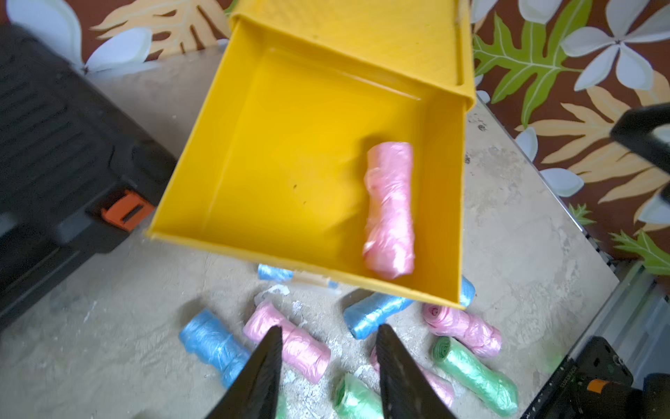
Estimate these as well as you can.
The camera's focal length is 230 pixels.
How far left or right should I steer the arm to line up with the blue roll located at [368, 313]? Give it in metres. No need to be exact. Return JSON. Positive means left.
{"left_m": -0.05}
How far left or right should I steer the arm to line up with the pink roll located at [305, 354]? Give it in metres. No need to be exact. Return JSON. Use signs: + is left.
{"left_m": 0.03}
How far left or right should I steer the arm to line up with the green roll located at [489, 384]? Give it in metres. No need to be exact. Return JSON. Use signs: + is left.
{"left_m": -0.20}
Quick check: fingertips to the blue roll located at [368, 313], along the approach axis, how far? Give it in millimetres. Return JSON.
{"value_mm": 142}
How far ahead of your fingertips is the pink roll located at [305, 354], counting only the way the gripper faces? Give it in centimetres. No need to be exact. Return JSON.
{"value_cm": 11}
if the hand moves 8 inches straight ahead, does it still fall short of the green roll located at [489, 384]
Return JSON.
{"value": false}
